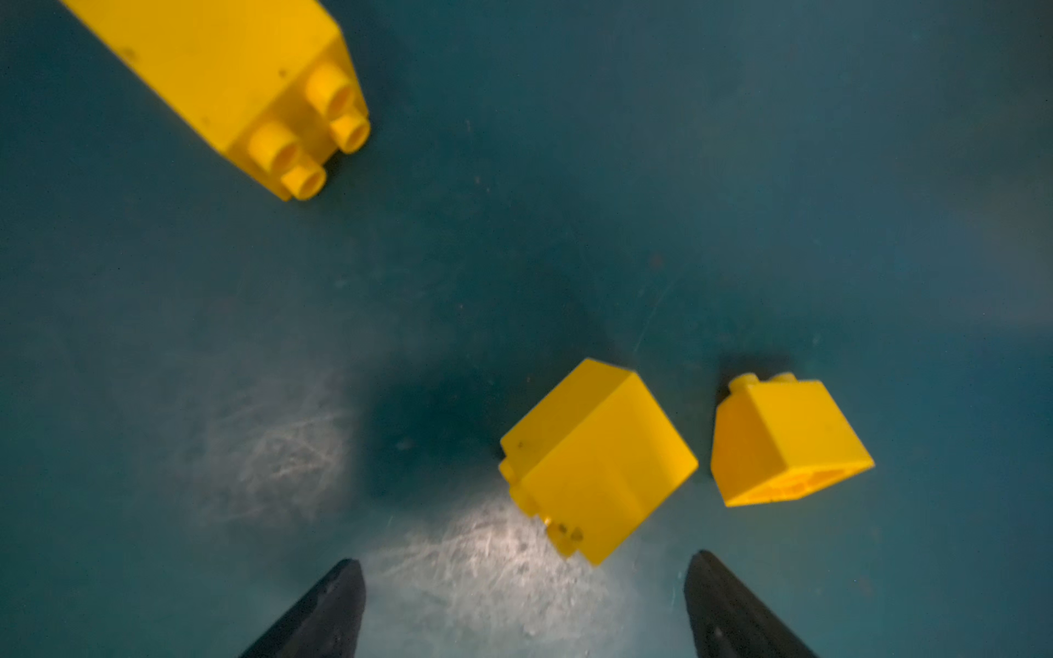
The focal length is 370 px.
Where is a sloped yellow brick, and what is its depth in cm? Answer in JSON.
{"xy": [788, 442], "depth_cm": 11.1}
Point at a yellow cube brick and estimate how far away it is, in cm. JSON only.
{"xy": [599, 461], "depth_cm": 9.2}
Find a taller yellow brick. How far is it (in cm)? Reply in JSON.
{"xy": [228, 75], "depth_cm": 6.7}
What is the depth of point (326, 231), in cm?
10.1
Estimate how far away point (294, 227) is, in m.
0.099
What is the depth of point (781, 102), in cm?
12.4
